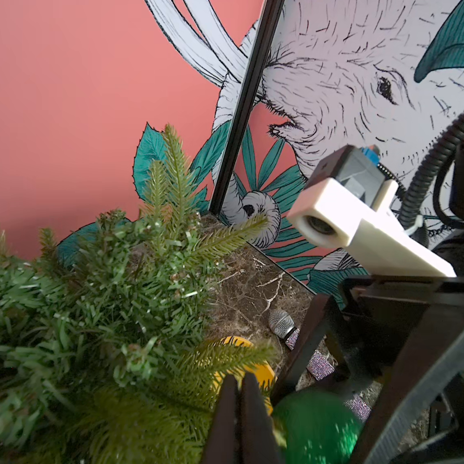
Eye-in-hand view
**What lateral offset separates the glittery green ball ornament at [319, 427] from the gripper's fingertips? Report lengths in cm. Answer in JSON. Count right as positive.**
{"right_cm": 3.2}

